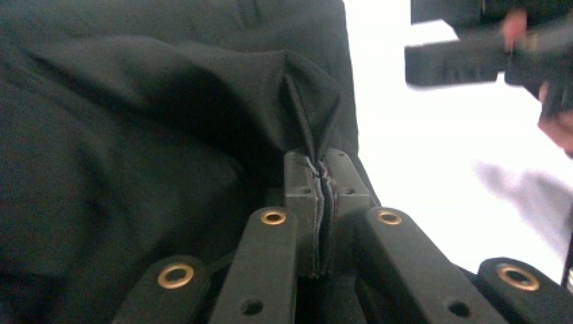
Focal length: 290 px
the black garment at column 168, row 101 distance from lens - 152 mm
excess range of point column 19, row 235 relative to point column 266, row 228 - 35 mm
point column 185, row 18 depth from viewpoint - 193 mm
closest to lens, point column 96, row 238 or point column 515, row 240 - point column 96, row 238
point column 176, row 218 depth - 134 mm
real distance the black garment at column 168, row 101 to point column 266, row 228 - 110 mm
